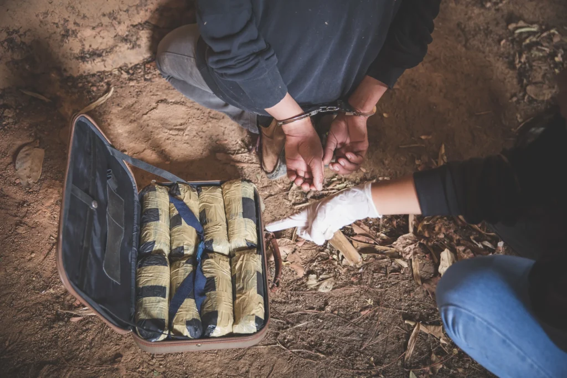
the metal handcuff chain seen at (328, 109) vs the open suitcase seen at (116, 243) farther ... metal handcuff chain
